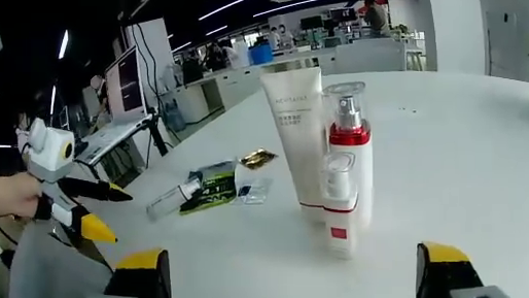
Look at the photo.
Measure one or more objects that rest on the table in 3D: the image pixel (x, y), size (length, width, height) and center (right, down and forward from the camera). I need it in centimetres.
1. red and white bottle: [341, 196], [3.1, 2.5, 12.1], [7.0, 6.5, 18.2] cm

